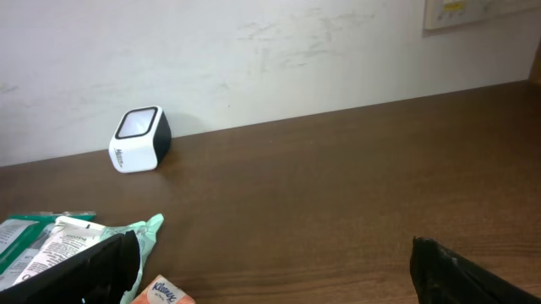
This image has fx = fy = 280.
Ignoring sideways offset, the packet at (25, 229) is ahead of the fingertips along the gripper's axis by 22.2 centimetres.
Seen from the wrist camera, the packet at (25, 229) is offset from the fingertips by 33.6 centimetres left.
With the gripper as reference, the light green pouch at (145, 228) sits to the left.
